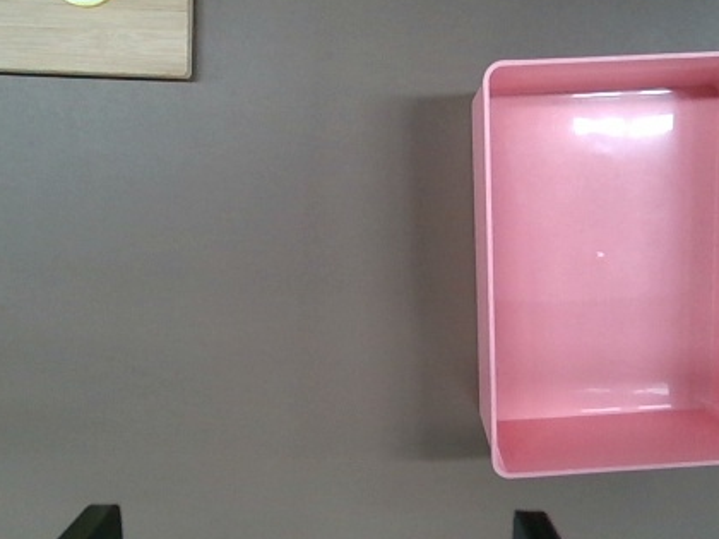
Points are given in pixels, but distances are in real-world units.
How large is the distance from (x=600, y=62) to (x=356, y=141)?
0.208 meters

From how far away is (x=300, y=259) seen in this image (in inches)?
23.51

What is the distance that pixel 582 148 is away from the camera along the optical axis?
0.585 metres

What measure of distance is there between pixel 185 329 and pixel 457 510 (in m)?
0.309

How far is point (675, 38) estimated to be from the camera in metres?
0.575

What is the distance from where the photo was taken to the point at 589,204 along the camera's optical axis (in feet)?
1.938

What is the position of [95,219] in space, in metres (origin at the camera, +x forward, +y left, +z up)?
(0.592, 0.235, 0.044)

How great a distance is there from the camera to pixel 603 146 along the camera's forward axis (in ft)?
1.918

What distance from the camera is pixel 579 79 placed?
53.0 centimetres

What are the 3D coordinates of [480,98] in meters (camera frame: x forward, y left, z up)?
(0.531, -0.097, 0.137)

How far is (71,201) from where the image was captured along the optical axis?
58.9cm

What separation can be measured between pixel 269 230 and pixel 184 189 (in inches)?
3.28

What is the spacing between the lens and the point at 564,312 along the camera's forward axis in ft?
1.975

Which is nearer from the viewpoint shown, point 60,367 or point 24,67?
point 24,67

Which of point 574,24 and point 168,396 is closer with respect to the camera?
point 574,24

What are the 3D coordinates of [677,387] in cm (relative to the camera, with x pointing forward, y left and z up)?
(61.2, -29.7, -11.1)

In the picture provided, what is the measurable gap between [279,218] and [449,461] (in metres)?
0.276

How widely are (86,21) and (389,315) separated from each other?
36.2 centimetres

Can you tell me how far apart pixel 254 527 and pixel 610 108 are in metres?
0.507

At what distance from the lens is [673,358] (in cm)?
60.8
